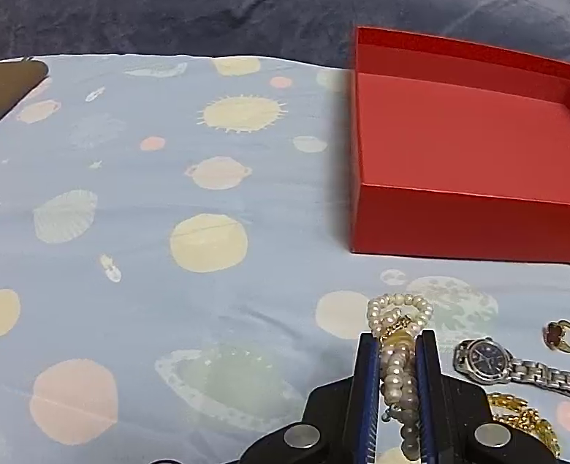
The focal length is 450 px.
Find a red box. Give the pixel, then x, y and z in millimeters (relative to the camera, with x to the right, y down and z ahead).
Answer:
[517,236], at (130, 2, 233)

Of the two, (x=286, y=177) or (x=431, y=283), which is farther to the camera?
(x=286, y=177)

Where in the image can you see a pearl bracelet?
(400,331)

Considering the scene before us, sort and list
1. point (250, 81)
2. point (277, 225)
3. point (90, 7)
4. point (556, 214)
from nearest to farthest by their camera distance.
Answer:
1. point (556, 214)
2. point (277, 225)
3. point (250, 81)
4. point (90, 7)

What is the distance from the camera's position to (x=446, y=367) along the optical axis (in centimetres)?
20.3

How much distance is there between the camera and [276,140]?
330mm

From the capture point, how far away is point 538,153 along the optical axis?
1.106ft

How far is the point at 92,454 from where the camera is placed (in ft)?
0.56

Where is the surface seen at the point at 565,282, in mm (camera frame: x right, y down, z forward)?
(170, 32, 237)

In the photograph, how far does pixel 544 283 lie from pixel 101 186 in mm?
291

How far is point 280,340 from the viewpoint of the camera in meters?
0.21

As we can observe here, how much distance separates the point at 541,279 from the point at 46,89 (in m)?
0.46

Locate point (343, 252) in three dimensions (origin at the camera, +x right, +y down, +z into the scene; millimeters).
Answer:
(33, 12, 254)

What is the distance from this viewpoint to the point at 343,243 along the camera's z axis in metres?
0.26

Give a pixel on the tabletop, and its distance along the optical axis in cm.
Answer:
(107, 257), 24.8 cm

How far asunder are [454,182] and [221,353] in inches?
7.92

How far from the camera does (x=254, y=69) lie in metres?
0.42

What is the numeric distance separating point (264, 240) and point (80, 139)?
0.18 meters

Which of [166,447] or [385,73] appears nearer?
[166,447]

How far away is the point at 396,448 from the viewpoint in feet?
0.57
